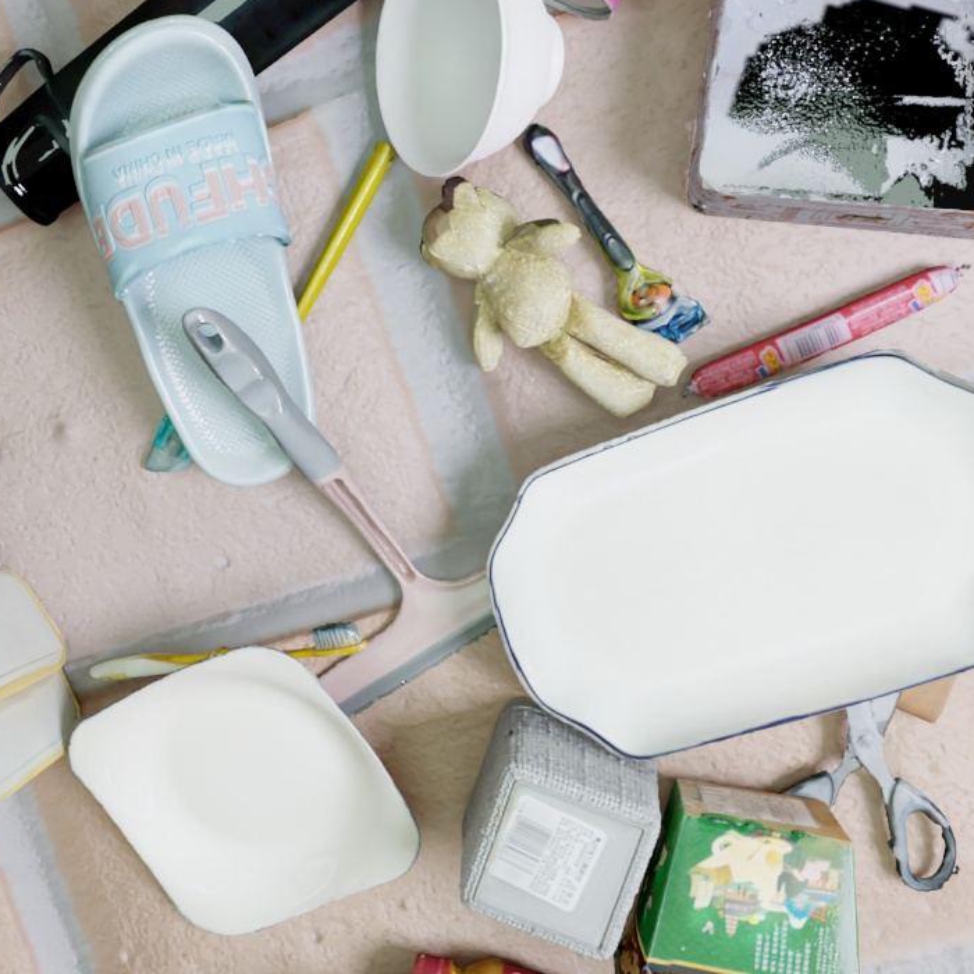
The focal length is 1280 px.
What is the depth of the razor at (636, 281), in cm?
67.9
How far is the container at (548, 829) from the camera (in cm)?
65.4
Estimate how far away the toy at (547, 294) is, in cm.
66.7
